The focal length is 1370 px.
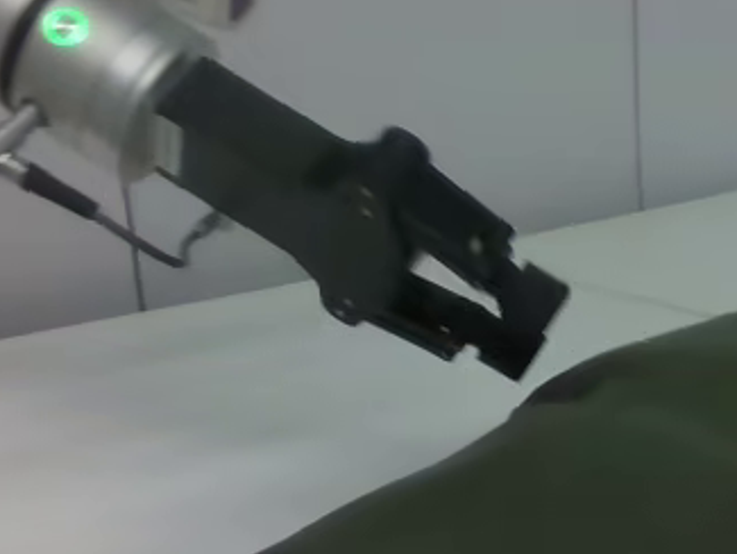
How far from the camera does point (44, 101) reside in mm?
494

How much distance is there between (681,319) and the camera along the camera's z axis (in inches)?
28.79

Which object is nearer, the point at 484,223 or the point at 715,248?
the point at 484,223

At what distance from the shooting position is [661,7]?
40.23 inches

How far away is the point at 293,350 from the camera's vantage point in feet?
2.410

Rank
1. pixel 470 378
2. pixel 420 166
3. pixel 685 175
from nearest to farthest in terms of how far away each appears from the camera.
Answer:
1. pixel 420 166
2. pixel 470 378
3. pixel 685 175

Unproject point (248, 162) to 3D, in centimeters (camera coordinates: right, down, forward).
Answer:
(-4.1, -4.0, 48.3)

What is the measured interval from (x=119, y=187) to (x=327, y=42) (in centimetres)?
16.5

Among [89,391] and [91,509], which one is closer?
[91,509]

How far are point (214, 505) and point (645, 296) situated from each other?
34.6 cm

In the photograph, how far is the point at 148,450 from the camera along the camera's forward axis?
0.598m

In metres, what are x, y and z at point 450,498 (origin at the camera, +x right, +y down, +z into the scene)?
(0.029, 0.079, 0.490)

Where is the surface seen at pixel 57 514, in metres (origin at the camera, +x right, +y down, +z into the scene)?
(-0.116, 0.090, 0.536)

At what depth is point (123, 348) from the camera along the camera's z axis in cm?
76.6

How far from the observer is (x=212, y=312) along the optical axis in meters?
0.835

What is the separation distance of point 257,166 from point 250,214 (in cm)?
2.0

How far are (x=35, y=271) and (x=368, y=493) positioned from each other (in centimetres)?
40.8

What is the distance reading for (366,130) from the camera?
929 mm

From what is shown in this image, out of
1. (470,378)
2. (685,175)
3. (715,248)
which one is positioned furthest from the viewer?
(685,175)

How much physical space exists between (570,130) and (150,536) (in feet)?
1.923

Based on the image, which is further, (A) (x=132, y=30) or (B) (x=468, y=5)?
(B) (x=468, y=5)

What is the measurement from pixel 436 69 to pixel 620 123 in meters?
0.167

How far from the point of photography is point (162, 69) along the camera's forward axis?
0.486 metres
